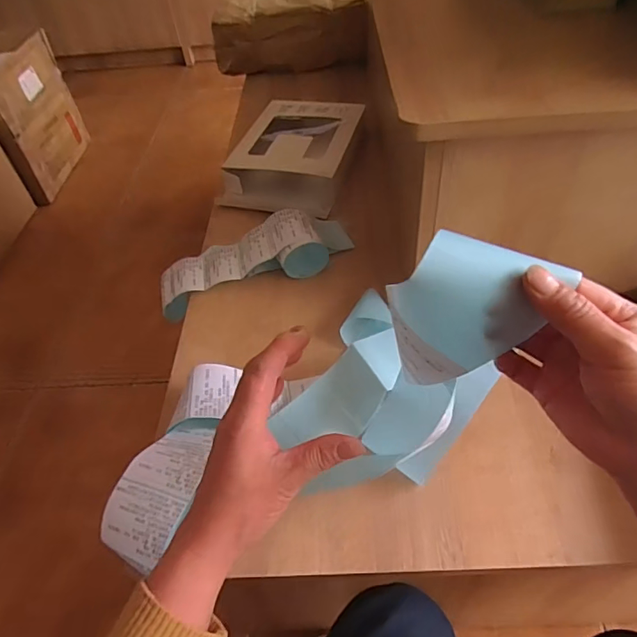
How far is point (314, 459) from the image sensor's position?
0.303 metres

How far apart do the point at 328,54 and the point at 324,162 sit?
49.2 cm

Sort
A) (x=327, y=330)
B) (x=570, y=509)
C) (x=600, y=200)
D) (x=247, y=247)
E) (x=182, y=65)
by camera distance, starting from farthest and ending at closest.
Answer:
(x=182, y=65), (x=247, y=247), (x=327, y=330), (x=600, y=200), (x=570, y=509)

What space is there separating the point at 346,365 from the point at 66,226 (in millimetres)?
1475

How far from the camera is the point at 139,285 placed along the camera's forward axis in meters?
1.460

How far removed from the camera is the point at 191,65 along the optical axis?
240.7 cm

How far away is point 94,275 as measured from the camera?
1516 millimetres

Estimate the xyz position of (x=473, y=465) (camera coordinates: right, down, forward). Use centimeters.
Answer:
(17.2, 16.3, 53.3)

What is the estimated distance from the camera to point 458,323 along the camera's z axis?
28.2 cm

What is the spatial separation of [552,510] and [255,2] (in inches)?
50.67

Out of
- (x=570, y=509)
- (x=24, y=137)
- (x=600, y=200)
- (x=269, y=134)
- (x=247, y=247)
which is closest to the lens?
(x=570, y=509)

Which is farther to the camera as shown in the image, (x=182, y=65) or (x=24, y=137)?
(x=182, y=65)

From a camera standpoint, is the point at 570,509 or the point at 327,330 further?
the point at 327,330

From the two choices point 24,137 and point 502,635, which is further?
point 24,137

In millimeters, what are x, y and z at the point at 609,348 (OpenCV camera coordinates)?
(144, 15, 237)

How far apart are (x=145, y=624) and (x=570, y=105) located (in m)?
0.530

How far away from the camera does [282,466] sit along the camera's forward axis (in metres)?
0.303

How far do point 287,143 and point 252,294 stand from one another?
0.349 meters

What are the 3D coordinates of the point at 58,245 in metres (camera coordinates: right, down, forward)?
(-0.850, -0.238, 1.618)

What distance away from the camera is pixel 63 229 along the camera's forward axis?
167.6cm

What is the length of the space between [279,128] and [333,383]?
0.609 meters

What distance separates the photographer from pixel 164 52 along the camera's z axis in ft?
7.759

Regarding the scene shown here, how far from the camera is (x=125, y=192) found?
1808 mm
